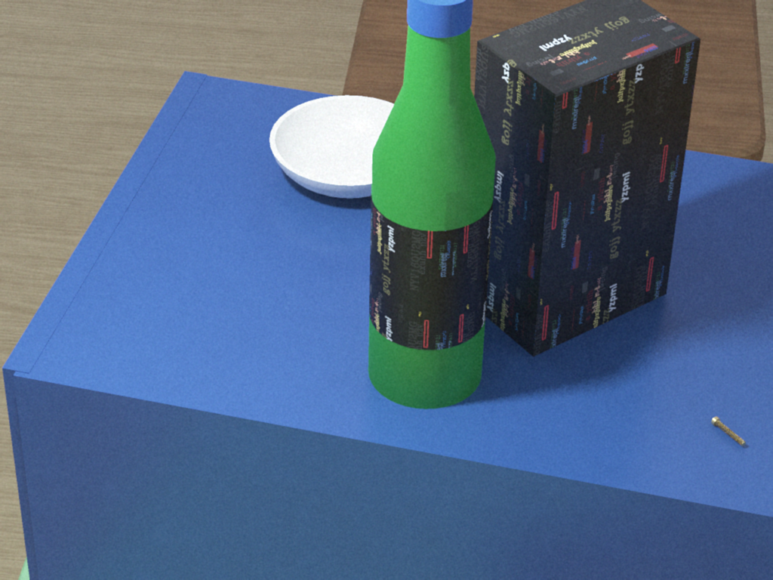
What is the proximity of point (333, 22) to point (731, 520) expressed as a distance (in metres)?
2.191

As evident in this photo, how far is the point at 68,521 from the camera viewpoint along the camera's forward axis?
1124 mm

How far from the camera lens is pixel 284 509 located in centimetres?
107.5

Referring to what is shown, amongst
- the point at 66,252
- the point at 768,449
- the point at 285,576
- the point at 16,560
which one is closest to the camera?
the point at 768,449

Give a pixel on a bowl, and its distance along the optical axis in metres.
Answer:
(331, 143), 1.228 metres

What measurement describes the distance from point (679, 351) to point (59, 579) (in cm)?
37.3

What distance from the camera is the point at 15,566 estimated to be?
7.265 ft

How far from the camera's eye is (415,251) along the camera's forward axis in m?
0.987

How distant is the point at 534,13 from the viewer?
225.5 centimetres

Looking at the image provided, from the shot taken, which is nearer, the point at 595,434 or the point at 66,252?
the point at 595,434

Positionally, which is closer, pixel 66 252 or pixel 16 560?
pixel 16 560

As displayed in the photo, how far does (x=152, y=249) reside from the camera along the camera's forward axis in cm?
115.1

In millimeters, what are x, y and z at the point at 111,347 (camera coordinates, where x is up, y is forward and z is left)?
(-30, 1084, 147)

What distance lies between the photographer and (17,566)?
2.215 m

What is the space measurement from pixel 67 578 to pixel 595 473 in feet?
1.068

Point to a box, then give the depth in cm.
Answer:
[583, 164], 102.1 cm

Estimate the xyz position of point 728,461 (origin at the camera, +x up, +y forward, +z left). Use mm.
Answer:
(-86, 1023, -172)

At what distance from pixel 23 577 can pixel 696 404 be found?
52.0 centimetres

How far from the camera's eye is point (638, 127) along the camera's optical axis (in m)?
1.032
